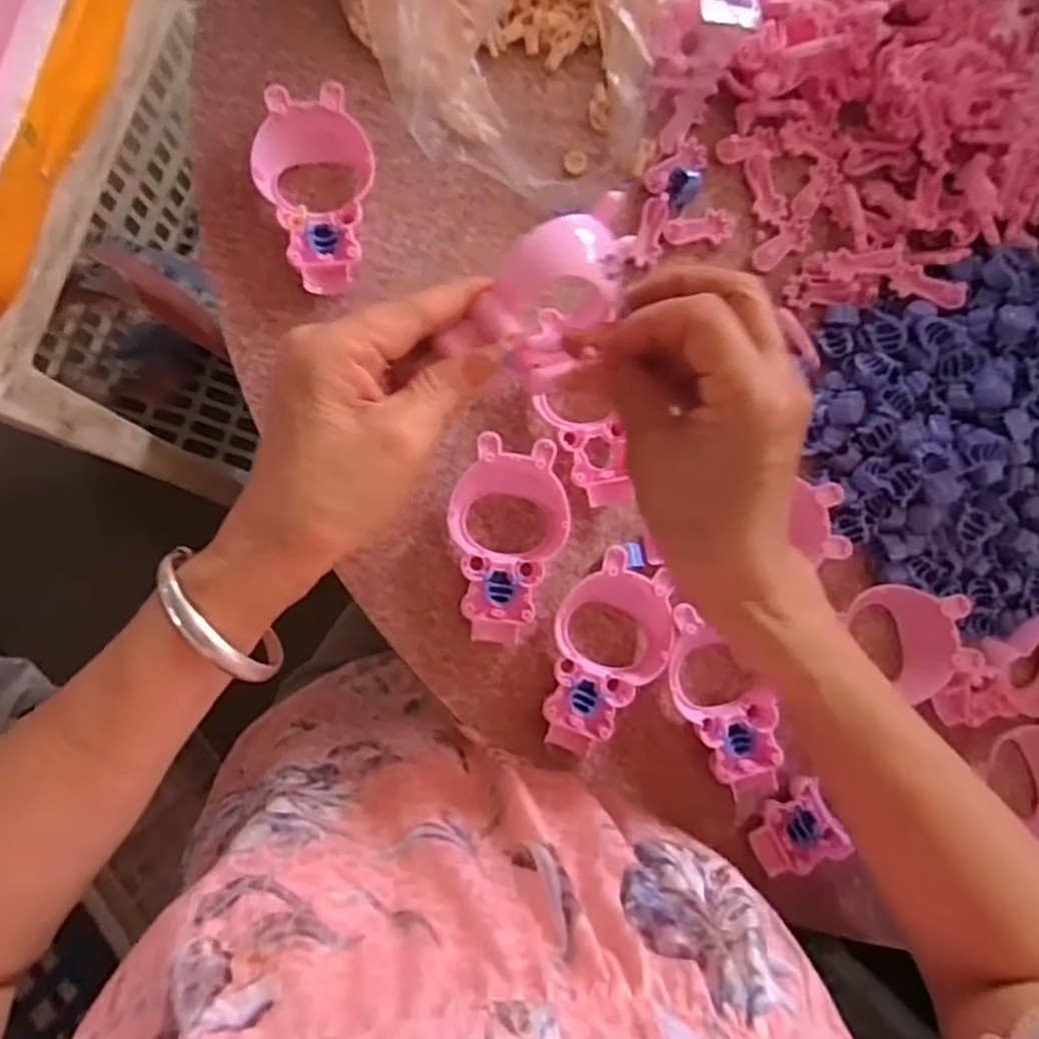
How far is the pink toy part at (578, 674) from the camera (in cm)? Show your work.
Edges: (670, 588), (545, 739)
Physical size ≈ 10.2 cm
Apparent size = √((670 − 545)² + (739 − 588)²) = 196 px
Focal length ≈ 710 px
Distance from the camera = focal length × physical size ÷ apparent size = 710 × 10.2 ÷ 196 = 36.9 cm
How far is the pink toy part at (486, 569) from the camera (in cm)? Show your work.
Edges: (497, 434), (472, 640)
Physical size ≈ 10.7 cm
Apparent size = √((497 − 472)² + (640 − 434)²) = 208 px
Distance from the camera = focal length × physical size ÷ apparent size = 710 × 10.7 ÷ 208 = 36.5 cm
